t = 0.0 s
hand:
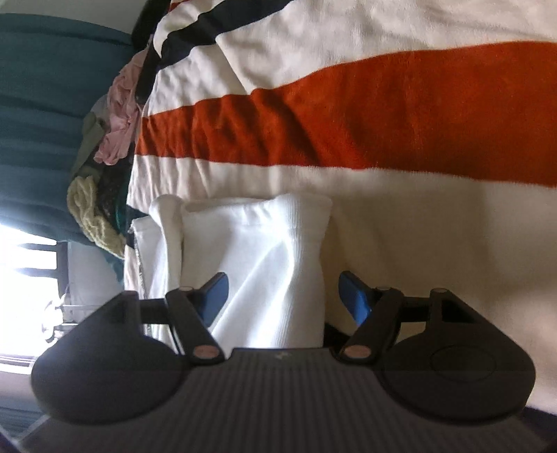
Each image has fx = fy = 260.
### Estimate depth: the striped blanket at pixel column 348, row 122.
17.8 cm.

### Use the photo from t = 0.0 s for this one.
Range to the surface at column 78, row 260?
130.4 cm.

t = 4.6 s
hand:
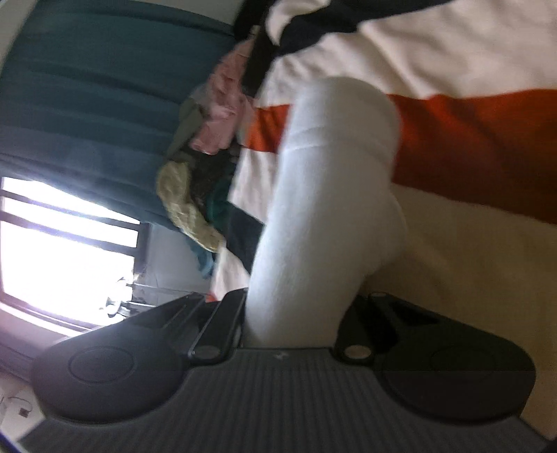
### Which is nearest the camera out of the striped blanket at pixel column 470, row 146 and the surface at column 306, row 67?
The striped blanket at pixel column 470, row 146.

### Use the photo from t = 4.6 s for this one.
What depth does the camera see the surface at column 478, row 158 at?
14.0 cm.

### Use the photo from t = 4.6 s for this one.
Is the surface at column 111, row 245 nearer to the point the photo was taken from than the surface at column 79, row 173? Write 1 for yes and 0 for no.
0

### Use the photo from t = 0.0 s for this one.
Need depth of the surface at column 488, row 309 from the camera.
10.5 cm.

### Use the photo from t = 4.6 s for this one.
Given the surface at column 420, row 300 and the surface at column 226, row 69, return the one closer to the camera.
The surface at column 420, row 300.

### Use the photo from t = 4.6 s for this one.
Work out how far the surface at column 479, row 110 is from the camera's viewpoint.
14.0 cm.

